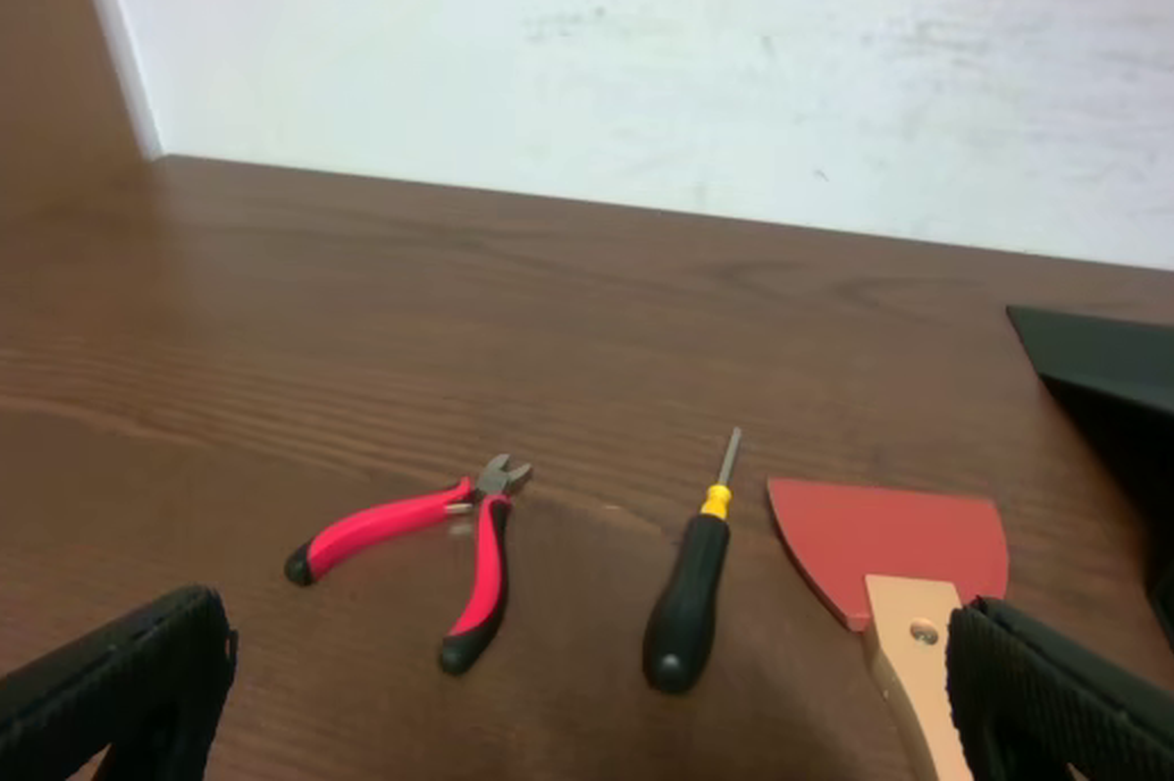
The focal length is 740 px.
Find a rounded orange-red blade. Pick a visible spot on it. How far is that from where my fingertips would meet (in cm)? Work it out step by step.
Where the fingertips would meet: at (586, 635), depth ≈ 9.5 cm
Rounded orange-red blade: at (857, 530), depth ≈ 30.6 cm
Forward = object depth - fingertip depth = 30.6 - 9.5 = 21.1 cm
Right of the fingertips ≈ 11.0 cm
Down from the fingertips ≈ 3.1 cm
Distance = √(forward² + right² + down²) = √(21.1² + 11.0² + 3.1²) = 24.0 cm
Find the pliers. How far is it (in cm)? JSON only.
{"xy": [393, 518], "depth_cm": 30.9}
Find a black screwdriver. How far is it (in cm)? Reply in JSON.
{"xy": [682, 623], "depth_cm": 26.3}
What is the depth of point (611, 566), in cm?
30.3
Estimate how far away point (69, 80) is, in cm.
58.0
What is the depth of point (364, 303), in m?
0.475
